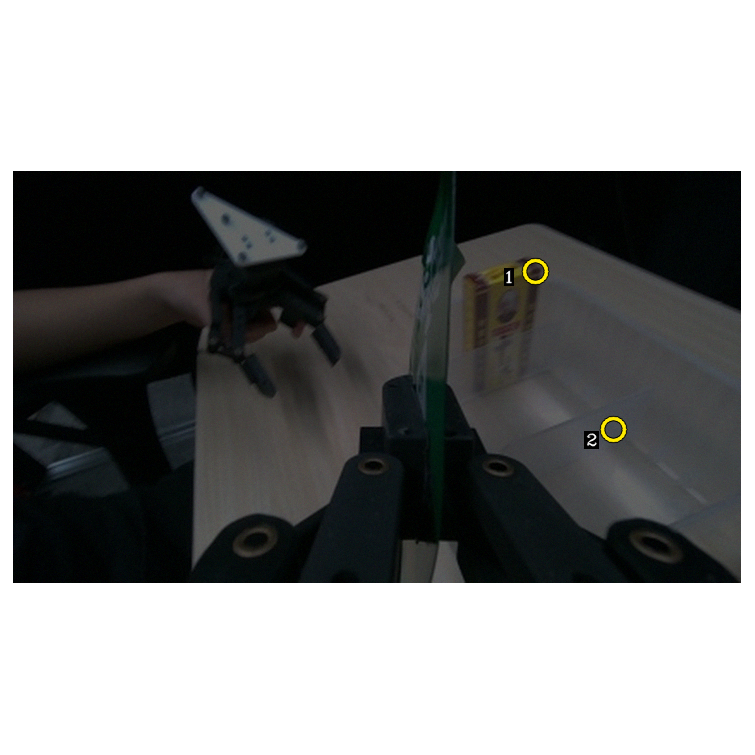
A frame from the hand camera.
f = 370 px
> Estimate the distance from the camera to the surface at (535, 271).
29.9cm
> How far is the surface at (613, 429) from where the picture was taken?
29.4cm
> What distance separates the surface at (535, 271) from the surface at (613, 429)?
14.0cm
